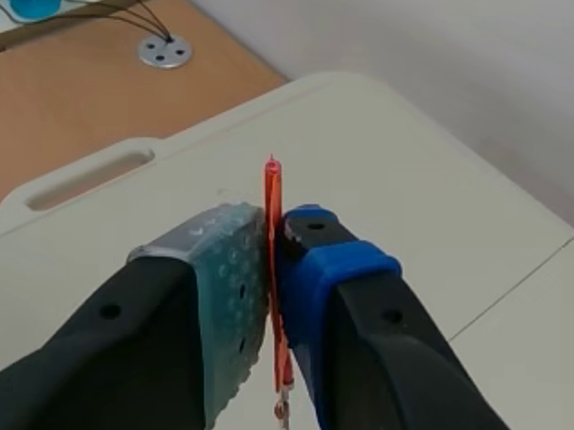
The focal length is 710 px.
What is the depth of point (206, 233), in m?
0.112
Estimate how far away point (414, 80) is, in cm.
81.3
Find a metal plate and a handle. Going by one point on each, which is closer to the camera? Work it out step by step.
Metal plate: at (163, 55), depth: about 98.6 cm
Handle: at (91, 172), depth: about 54.9 cm
Compare the depths: 54.9 < 98.6
Closer: handle
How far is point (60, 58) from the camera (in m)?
0.956
